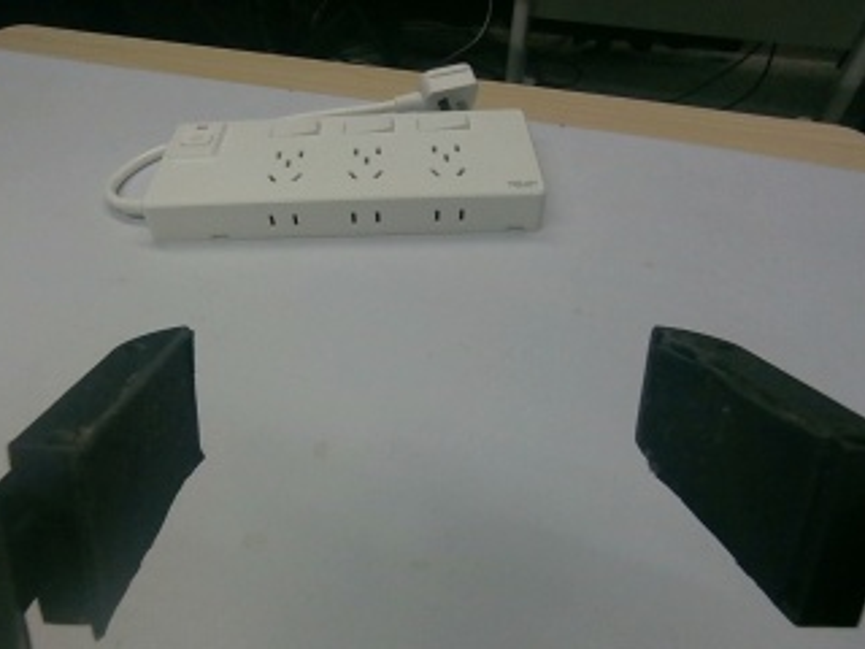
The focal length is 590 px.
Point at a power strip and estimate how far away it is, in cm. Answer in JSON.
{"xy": [398, 171], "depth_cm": 31.6}
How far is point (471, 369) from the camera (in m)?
0.26
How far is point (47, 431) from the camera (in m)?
0.07
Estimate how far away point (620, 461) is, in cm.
22.1
